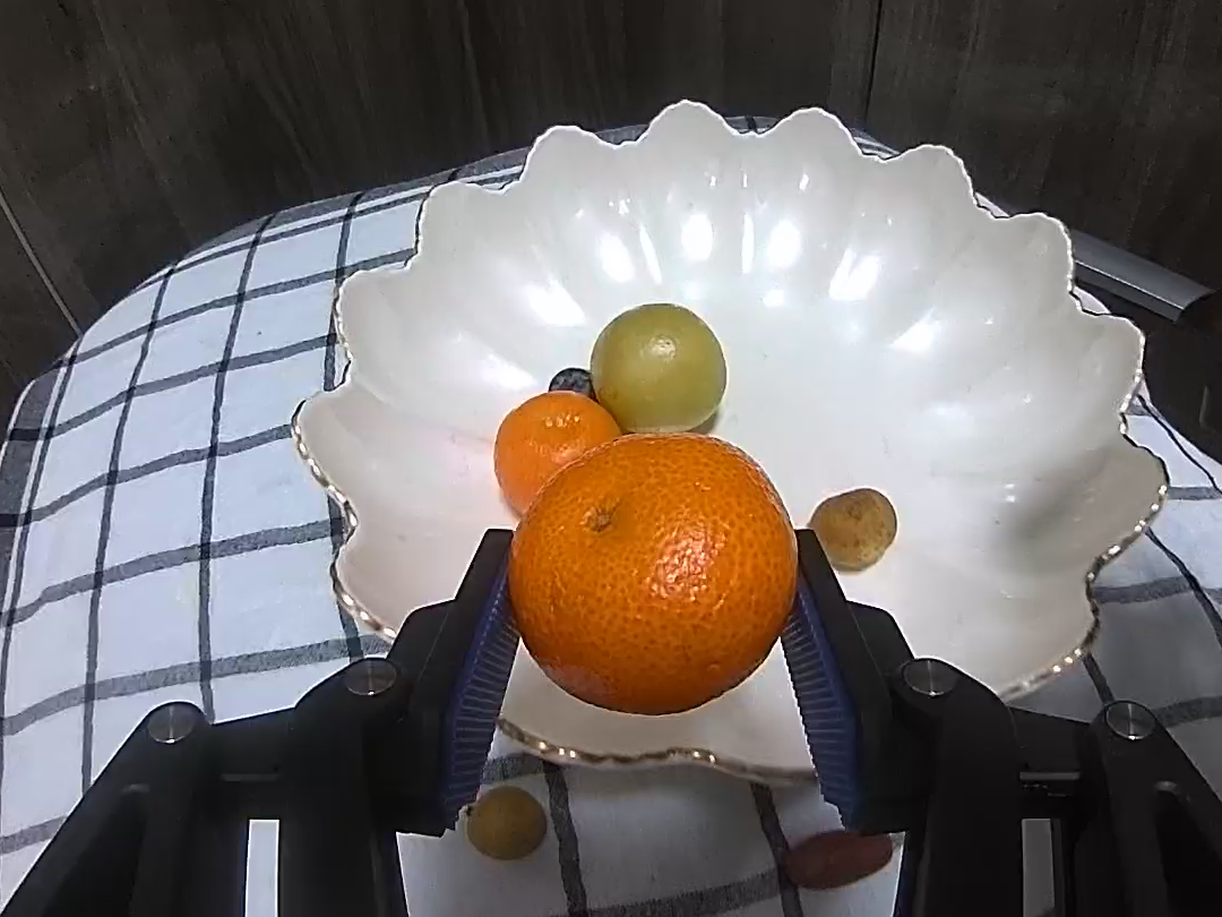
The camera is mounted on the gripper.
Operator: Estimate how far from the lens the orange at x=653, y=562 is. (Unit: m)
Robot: 0.091m
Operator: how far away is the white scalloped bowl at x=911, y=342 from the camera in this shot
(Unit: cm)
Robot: 28.5cm
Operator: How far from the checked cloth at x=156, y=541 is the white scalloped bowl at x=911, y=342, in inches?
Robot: 13.3in
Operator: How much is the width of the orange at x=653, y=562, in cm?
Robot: 4.2cm
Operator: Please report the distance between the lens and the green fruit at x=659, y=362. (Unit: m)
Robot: 0.234m
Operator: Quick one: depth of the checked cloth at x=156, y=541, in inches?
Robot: 9.3in
